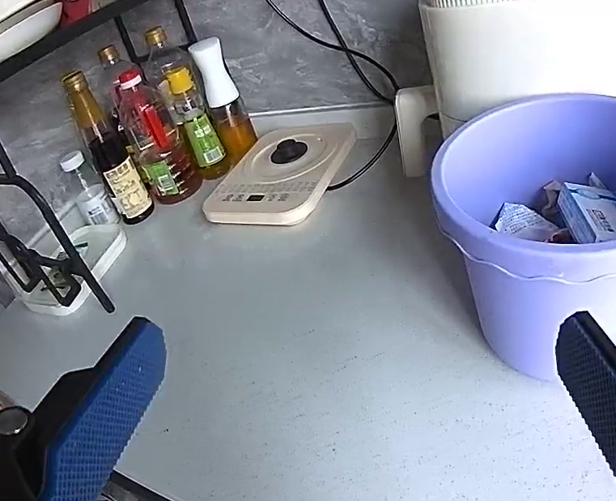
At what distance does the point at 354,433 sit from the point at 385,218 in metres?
0.280

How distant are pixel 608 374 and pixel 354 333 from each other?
0.391m

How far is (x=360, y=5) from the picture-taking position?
2.043 feet

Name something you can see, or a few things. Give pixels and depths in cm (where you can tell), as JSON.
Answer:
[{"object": "counter", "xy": [327, 349], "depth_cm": 46.4}, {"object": "purple bucket", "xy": [570, 236]}, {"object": "flat cooker plate", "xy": [278, 179], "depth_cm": 67.7}, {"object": "cream appliance", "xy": [529, 33], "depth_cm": 34.6}]

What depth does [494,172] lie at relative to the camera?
38.9 cm

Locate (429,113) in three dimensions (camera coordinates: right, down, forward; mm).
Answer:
(135, -151, 528)

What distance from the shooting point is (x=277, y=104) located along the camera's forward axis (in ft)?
2.618

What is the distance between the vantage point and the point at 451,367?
1.319 ft

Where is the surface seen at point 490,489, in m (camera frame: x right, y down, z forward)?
(0.123, 0.175, 0.309)

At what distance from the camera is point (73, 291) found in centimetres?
59.7

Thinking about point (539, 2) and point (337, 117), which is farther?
point (337, 117)

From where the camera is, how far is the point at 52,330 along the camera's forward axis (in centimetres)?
61.3

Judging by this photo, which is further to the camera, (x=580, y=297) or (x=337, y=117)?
(x=337, y=117)

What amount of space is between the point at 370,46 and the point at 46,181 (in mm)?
556

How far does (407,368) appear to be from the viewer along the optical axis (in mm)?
416

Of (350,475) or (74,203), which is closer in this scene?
(350,475)

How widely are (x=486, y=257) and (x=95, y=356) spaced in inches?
18.47

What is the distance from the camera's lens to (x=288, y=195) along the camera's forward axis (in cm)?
63.9
